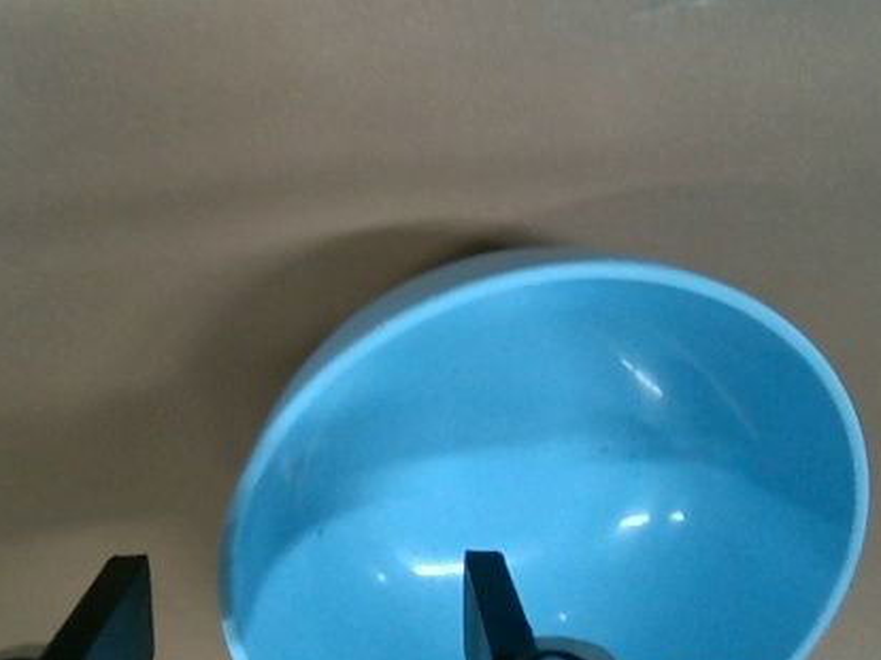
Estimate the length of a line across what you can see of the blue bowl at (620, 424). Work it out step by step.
Physical span ≈ 12.6 cm
Opposite edges: (222, 580), (853, 411)
Span in the image = √((853 - 222)² + (580 - 411)²) = 653 px
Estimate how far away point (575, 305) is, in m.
0.190
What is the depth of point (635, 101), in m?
0.191
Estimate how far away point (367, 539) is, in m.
0.206
